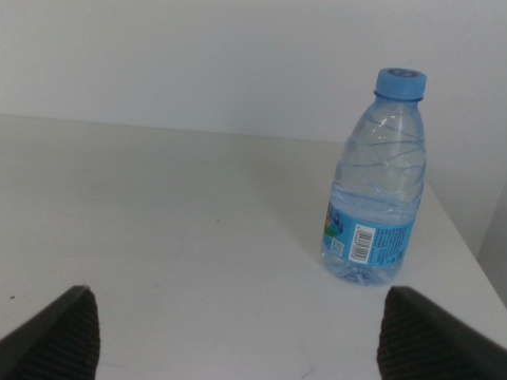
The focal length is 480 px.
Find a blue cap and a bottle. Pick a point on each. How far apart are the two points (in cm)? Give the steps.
Blue cap: pixel (401, 82), depth ≈ 31.7 cm
Bottle: pixel (378, 184), depth ≈ 34.8 cm
Offset in the image plane ≈ 6.7 cm
Depth offset = 34.8 - 31.7 = 3.1 cm
Distance = √(offset in the image plane² + depth offset²) = √(6.7² + 3.1²) = 7.4 cm
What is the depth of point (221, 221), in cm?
46.2
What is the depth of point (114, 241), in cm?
42.1
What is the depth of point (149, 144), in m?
0.603
